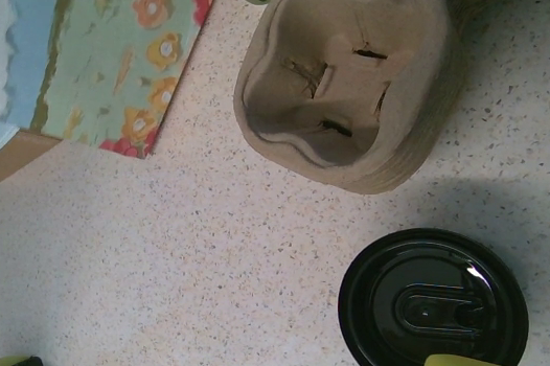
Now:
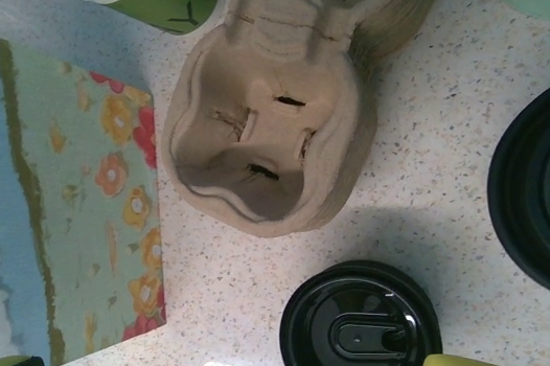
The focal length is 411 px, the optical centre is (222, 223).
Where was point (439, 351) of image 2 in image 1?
[524, 328]
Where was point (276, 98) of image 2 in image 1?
[356, 52]
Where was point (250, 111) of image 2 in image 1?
[327, 66]
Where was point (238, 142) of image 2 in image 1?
[312, 99]
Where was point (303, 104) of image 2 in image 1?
[385, 57]
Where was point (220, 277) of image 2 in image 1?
[281, 249]
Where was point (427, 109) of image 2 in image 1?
[527, 70]
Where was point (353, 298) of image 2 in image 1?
[425, 266]
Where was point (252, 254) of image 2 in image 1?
[317, 226]
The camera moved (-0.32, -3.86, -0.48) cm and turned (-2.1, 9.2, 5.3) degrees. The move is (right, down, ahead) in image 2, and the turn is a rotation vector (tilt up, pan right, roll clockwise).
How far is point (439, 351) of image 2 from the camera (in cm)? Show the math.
In image 1: (524, 328)
Lens distortion: small
Corrected for the turn = (524, 328) rotated by (2.1, -9.2, -5.3) degrees = (437, 280)
Parallax in y = 280 − 351 = -71 px
Pixels from centre = 280 − 223 = 57 px
Depth = (focal length × move down − pixels from centre × move ahead) / parallax = (411 × (-3.86) − 57 × (-0.48)) / (-71) = (-1586.46 − (-27.36)) / (-71) = -1559.1 / (-71) = 22.0 cm
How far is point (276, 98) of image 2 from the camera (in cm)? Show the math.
In image 1: (356, 52)
Lens distortion: small
Corrected for the turn = (356, 52) rotated by (2.1, -9.2, -5.3) degrees = (271, 32)
Parallax in y = 32 − 98 = -66 px
Pixels from centre = 32 − 223 = -191 px
Depth = (focal length × move down − pixels from centre × move ahead) / parallax = (411 × (-3.86) − (-191) × (-0.48)) / (-66) = (-1586.46 − 91.68) / (-66) = -1678.14 / (-66) = 25.4 cm
